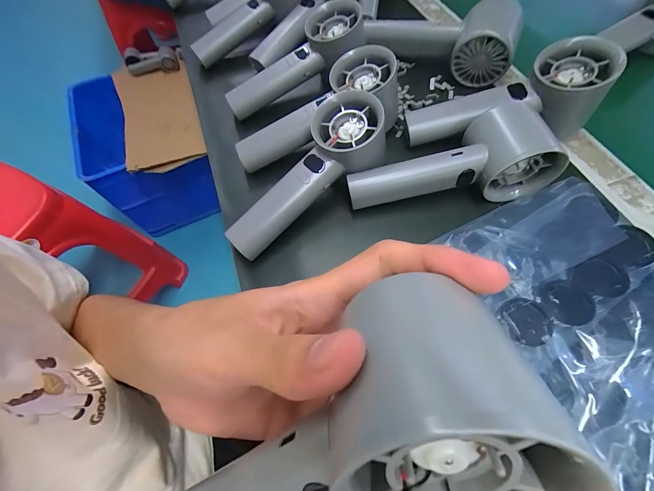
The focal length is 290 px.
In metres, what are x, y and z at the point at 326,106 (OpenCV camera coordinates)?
(-0.001, -0.114, 0.237)

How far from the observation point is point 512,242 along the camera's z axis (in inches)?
8.00

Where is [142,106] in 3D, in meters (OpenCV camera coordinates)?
(-0.587, -0.442, 0.914)

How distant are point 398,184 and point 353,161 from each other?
41 mm

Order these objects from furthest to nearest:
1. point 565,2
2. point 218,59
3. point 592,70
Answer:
point 565,2, point 218,59, point 592,70

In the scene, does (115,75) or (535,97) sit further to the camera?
(115,75)

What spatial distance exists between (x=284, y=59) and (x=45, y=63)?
1352mm

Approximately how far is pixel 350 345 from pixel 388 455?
2.6 centimetres

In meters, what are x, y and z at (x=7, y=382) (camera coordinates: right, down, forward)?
(-0.180, 0.077, 0.162)

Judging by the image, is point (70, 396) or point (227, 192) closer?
point (70, 396)

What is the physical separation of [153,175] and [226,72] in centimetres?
64.8

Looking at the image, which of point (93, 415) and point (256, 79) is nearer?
point (93, 415)

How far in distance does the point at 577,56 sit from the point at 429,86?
0.121 metres

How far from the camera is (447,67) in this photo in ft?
0.994

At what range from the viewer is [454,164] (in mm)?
226

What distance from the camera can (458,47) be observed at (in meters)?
0.284

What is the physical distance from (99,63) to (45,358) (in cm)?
120.3

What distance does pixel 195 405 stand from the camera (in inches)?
5.13

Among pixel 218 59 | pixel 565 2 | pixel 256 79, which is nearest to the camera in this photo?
pixel 256 79

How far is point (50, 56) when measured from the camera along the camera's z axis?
1049 millimetres

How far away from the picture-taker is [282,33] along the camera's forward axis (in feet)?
1.108

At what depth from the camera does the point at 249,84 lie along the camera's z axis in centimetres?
30.6

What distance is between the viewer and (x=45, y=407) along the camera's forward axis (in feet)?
0.577
